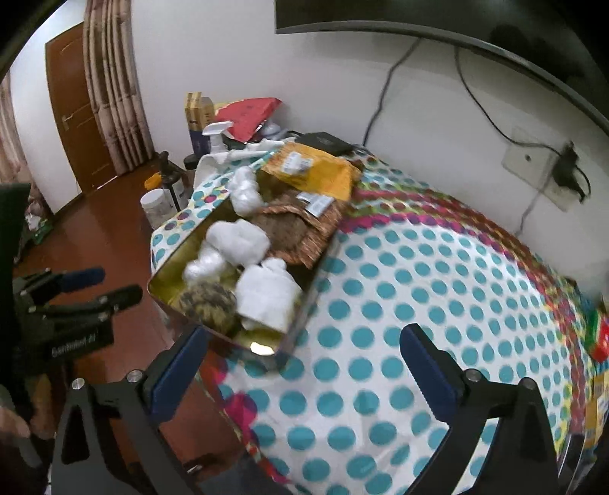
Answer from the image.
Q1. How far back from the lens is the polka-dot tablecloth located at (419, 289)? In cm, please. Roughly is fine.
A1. 26 cm

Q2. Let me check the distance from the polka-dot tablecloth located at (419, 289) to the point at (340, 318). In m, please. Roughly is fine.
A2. 0.11 m

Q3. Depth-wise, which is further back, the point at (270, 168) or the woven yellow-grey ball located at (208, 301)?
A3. The point at (270, 168)

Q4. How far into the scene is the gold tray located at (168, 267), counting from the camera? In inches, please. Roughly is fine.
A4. 9 in

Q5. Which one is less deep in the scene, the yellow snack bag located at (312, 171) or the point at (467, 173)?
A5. The yellow snack bag located at (312, 171)

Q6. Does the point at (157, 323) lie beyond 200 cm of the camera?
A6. No

